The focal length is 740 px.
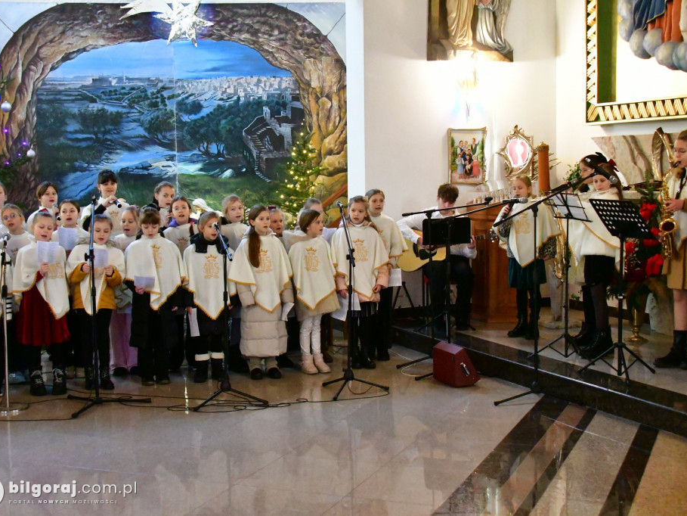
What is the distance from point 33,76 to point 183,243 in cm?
624

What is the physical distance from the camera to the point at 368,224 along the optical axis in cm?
678

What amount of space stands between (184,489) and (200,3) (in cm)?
939

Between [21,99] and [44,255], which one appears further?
[21,99]

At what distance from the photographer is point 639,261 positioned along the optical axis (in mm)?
6696

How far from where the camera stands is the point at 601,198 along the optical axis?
5.63m

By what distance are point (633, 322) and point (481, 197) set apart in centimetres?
240

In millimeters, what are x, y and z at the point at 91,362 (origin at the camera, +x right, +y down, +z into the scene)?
(-2099, 864, 6205)

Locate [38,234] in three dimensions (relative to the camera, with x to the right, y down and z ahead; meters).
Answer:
(-2.40, -0.18, 5.86)

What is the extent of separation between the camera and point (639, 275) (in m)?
6.73

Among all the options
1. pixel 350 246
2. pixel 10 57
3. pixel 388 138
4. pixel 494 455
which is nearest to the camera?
pixel 494 455

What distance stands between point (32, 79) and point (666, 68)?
8.91 metres

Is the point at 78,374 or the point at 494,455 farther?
the point at 78,374

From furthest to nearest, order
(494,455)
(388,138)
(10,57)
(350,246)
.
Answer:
(10,57)
(388,138)
(350,246)
(494,455)

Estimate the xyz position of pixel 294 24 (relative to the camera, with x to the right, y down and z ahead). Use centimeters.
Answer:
(-78, -372, 1187)

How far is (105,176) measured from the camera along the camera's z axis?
7.03 metres

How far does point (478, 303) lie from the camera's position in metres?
8.08

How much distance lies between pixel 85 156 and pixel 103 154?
0.27m

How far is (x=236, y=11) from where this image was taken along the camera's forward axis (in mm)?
11849

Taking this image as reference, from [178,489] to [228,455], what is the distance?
1.80ft

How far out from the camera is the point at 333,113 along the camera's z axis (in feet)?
39.3

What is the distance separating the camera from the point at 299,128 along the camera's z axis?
39.3 feet
